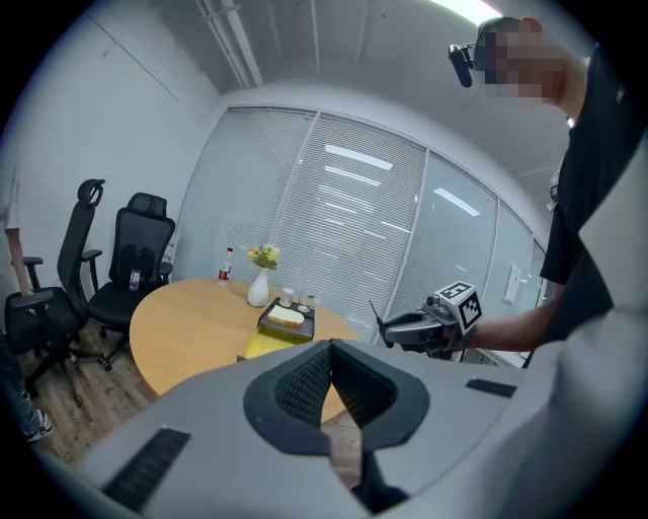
How far from the camera would you say the blinds seen at (348, 168) is, in m?

1.176m

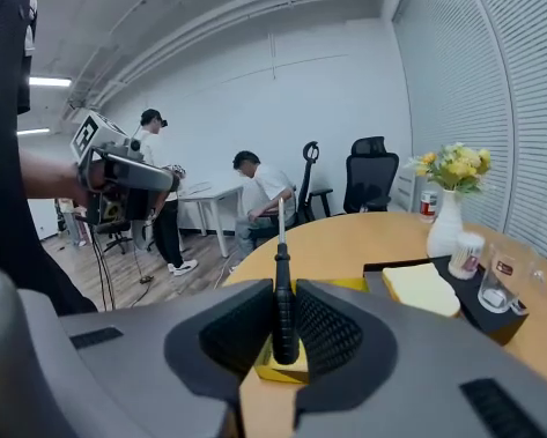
How far from the camera would you say point (267, 120) is, in m?

1.880m

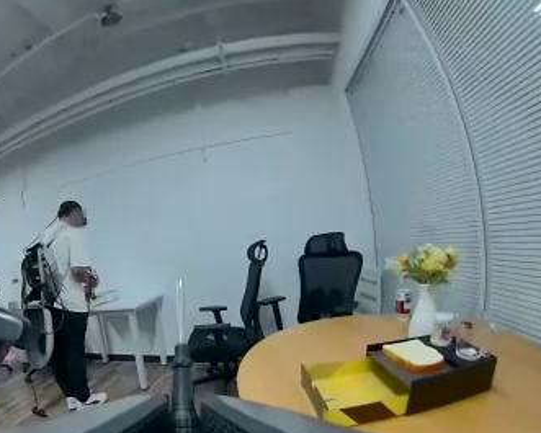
How far from the camera would you say the container seen at (357, 392) is, in m?

0.498m

